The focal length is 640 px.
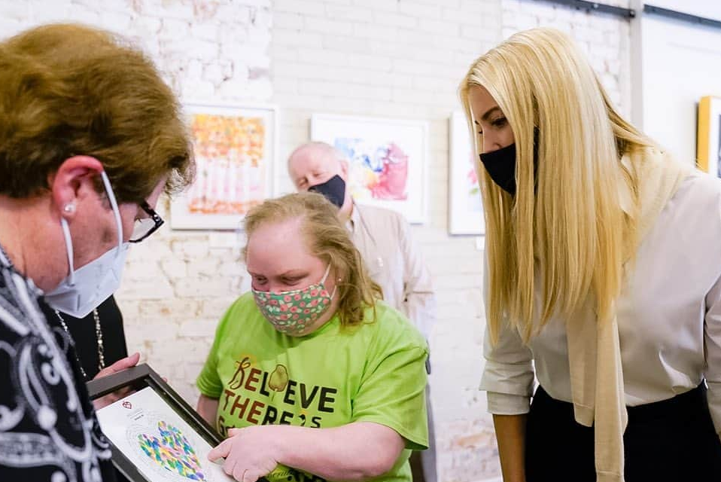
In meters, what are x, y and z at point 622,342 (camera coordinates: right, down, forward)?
(0.52, 0.20, 1.25)

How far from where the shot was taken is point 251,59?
124 inches

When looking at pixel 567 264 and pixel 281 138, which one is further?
pixel 281 138

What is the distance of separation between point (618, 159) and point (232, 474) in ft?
3.16

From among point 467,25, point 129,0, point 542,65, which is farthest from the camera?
point 467,25

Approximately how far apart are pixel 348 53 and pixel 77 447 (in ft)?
9.68

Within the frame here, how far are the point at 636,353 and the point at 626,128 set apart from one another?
0.44 meters

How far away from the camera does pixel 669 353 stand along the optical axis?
122 centimetres

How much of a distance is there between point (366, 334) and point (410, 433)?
0.24m

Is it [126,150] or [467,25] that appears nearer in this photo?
[126,150]

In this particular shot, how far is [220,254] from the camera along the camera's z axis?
3143mm

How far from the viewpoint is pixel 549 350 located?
4.48 feet

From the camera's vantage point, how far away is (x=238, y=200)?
3155mm

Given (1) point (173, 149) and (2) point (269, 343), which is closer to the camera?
(1) point (173, 149)

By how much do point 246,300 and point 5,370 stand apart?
105cm

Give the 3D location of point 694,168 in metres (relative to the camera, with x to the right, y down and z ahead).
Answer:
(0.66, -0.14, 1.26)

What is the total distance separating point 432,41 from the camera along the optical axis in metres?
3.57

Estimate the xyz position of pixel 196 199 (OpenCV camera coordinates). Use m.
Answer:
(-0.79, -0.20, 3.08)

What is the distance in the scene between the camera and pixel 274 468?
4.02ft

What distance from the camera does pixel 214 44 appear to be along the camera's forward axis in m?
3.09

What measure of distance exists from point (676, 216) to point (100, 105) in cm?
101

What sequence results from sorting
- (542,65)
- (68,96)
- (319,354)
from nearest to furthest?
(68,96)
(542,65)
(319,354)

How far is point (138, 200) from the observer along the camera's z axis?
855 millimetres
